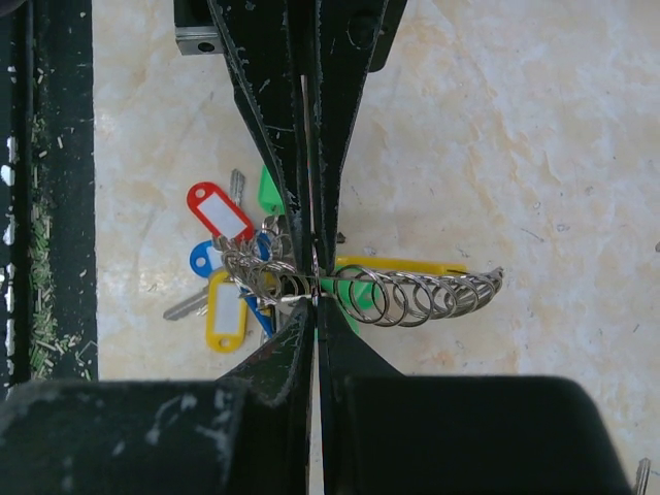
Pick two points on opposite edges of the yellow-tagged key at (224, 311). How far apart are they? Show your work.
Actual size ≈ 2.2 cm
Edge pixels: (208, 310), (246, 313)
Apparent size = √((246 − 208)² + (313 − 310)²) = 38 px
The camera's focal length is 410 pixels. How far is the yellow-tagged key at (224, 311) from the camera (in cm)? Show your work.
Depth = focal length × actual size ÷ apparent size = 410 × 2.2 ÷ 38 = 23.7 cm
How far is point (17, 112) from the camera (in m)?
0.236
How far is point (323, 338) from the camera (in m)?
0.102
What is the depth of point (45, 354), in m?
0.236
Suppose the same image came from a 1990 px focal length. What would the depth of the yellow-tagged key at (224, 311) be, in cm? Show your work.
Depth = focal length × actual size ÷ apparent size = 1990 × 2.2 ÷ 38 = 115.2 cm
